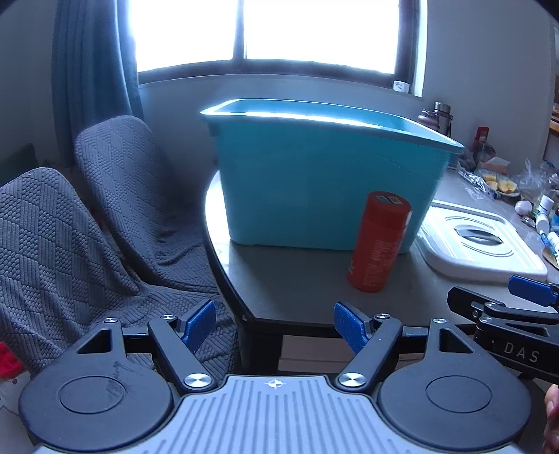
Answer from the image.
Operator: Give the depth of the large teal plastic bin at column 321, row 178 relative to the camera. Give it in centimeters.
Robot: 28.3 cm
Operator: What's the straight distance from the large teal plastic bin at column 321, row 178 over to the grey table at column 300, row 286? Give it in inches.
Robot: 4.9 in
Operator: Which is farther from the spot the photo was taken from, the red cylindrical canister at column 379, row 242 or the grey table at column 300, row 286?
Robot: the grey table
